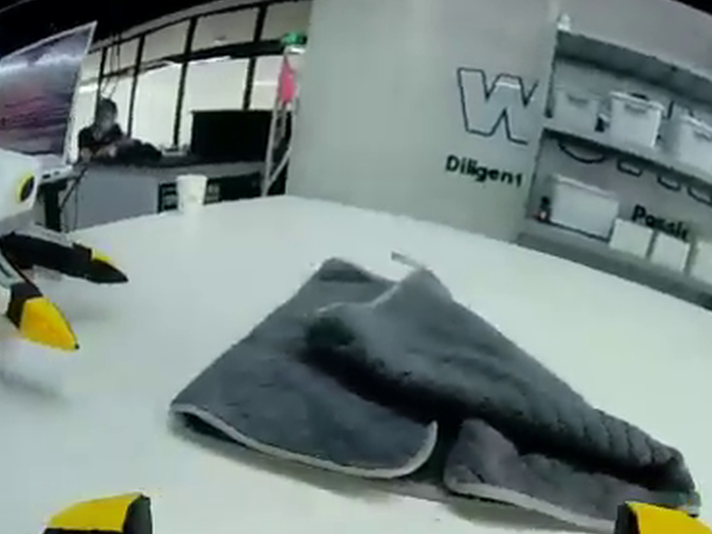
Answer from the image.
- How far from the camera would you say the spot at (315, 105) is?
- roughly 2.823 m
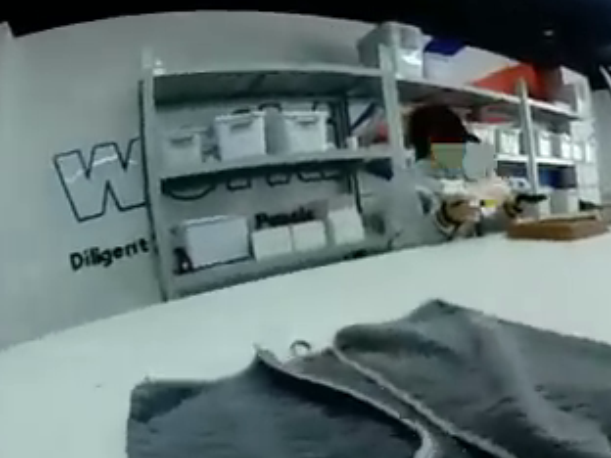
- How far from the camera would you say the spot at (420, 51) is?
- roughly 2.840 m
